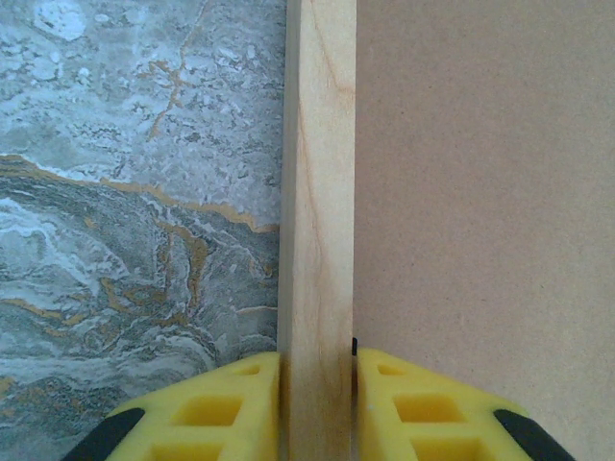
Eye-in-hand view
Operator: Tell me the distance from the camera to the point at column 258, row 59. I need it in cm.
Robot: 10.3 centimeters
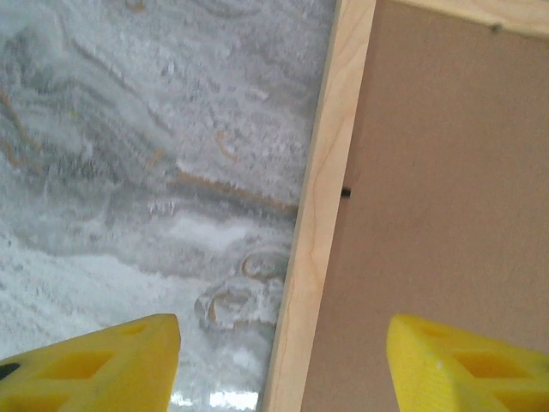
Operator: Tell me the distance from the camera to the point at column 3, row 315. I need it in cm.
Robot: 14.7 centimeters
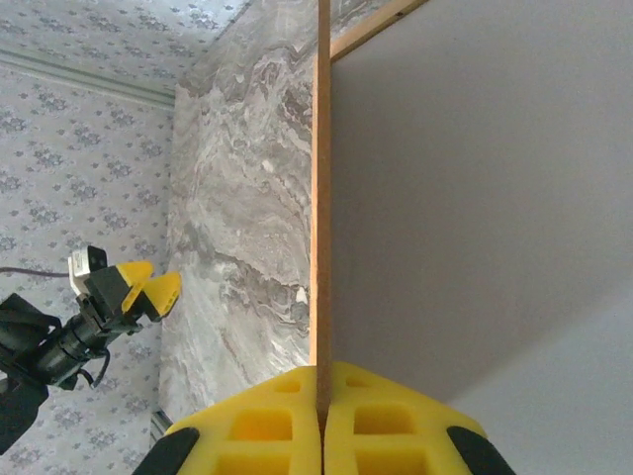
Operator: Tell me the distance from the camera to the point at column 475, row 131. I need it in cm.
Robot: 25.8 centimeters
